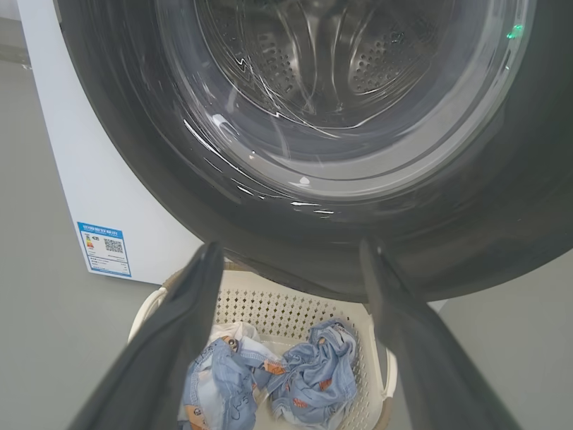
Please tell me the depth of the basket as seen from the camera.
0.535 m.

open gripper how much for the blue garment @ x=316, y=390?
0.109 m.

